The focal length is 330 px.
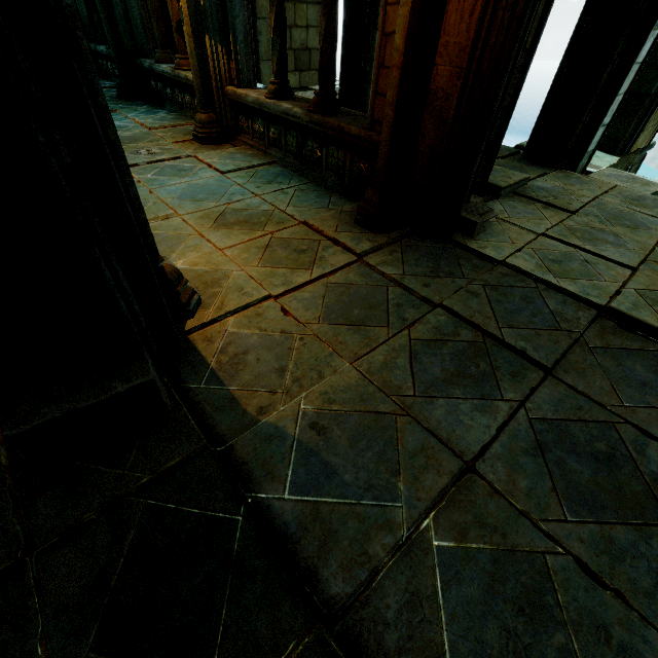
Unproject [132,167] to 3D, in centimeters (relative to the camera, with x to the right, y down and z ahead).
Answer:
(-277, -228, 463)

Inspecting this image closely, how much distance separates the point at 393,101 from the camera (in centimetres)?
284

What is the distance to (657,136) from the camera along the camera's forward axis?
57.0m

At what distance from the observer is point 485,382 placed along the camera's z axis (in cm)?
215

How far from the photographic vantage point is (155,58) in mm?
6715

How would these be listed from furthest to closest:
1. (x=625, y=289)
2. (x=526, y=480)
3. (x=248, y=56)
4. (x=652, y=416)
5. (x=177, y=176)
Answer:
(x=248, y=56) > (x=177, y=176) > (x=625, y=289) > (x=652, y=416) > (x=526, y=480)

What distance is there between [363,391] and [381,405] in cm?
14

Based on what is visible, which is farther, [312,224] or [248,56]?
[248,56]

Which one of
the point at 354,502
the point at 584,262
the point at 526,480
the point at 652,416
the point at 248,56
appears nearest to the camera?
the point at 354,502

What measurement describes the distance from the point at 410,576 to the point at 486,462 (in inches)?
27.8

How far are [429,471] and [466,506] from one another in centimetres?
22

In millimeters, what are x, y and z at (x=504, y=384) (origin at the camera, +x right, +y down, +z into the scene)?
(1145, 359, 2148)

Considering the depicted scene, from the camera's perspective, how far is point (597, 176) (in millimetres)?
5285

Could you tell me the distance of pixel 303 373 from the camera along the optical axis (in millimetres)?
2127

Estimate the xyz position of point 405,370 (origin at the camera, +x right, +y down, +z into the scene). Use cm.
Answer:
(51, 28, 219)

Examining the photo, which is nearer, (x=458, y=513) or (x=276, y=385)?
(x=458, y=513)

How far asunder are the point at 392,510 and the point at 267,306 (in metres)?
1.66

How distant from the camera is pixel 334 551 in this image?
1395 mm

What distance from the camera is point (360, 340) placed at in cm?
241

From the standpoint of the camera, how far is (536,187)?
15.1 ft

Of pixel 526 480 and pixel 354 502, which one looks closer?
pixel 354 502

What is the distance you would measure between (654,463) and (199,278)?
3.24m

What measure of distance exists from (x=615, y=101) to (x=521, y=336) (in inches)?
195
